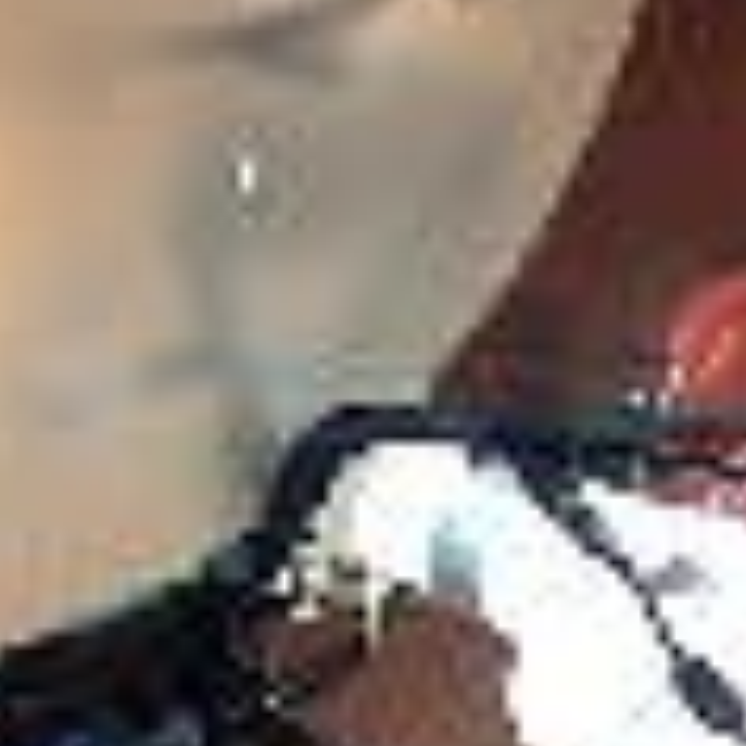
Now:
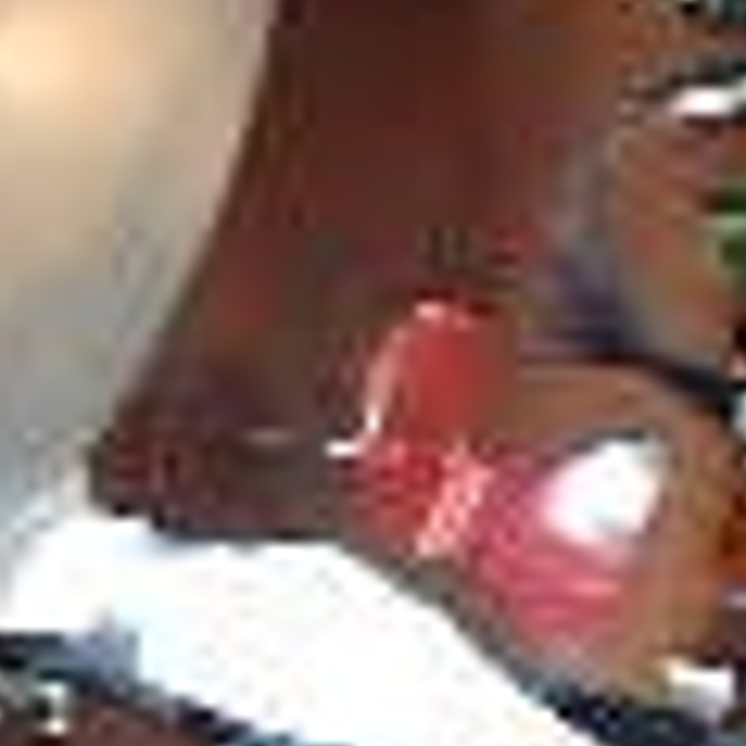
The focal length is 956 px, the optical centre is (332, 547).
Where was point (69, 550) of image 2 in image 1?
[407, 457]
